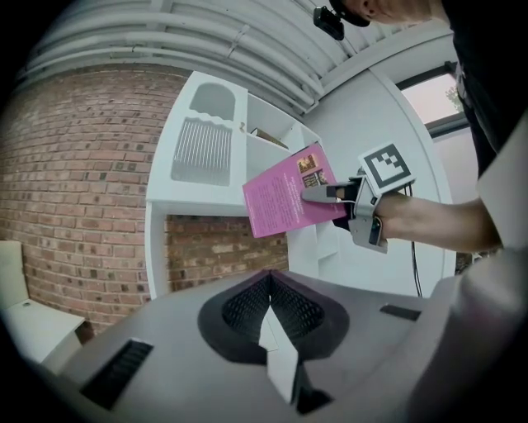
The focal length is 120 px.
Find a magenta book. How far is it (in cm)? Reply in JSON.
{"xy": [277, 209], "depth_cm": 29.1}
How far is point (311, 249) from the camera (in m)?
0.652
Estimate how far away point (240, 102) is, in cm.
46.8
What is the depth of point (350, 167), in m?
1.000
